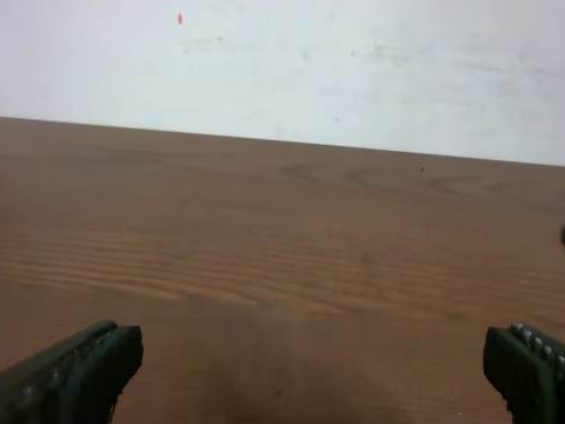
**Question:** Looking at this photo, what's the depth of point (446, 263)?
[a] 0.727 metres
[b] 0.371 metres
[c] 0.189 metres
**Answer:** [b]

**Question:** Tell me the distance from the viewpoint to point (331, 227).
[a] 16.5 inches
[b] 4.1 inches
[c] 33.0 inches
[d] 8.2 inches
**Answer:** [a]

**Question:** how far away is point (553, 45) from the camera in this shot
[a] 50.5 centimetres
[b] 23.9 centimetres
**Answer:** [a]

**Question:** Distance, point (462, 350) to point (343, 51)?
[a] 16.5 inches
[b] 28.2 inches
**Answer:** [a]

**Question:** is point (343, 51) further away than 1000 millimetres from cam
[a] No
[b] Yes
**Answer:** [a]

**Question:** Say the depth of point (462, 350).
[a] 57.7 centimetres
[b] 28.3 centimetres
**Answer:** [b]

